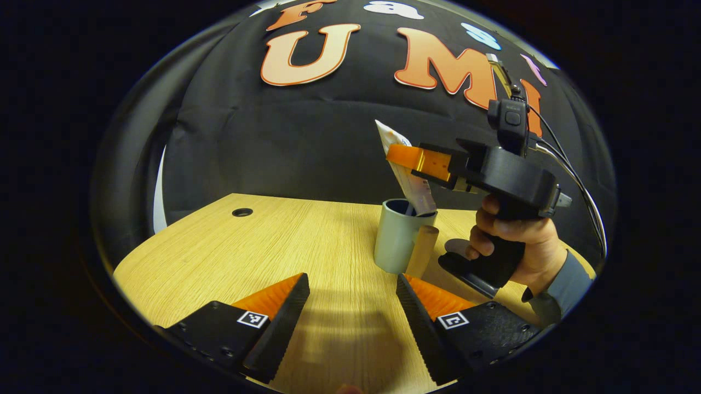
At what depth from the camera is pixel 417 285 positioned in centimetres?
11.4

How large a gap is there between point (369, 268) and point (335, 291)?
0.073m

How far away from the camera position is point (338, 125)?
1.422 feet

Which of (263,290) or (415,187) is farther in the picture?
(415,187)

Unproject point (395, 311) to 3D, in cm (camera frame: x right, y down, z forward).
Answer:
(5.5, 15.3, 16.9)

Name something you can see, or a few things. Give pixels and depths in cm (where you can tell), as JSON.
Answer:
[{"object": "wooden desktop", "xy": [285, 241], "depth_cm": 31.0}, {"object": "grey cup", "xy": [395, 238], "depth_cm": 21.9}, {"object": "white toothpaste tube", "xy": [406, 174]}, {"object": "wooden handle", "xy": [421, 253], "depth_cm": 17.8}]

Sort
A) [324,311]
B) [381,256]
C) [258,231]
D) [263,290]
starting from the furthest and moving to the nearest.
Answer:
[258,231], [381,256], [324,311], [263,290]

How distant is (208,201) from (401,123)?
79.2cm

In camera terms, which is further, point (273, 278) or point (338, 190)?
point (338, 190)

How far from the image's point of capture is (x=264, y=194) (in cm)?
54.3

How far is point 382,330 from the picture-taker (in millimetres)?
140

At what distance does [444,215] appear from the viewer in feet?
1.624

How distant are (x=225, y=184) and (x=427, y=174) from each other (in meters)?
0.657

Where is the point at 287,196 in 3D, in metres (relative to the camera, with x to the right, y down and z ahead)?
(-0.205, -0.019, 0.543)

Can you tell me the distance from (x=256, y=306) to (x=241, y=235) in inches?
11.04

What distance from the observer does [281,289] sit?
0.106 metres

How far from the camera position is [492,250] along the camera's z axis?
11.2 cm

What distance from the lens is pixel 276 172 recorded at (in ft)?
1.653
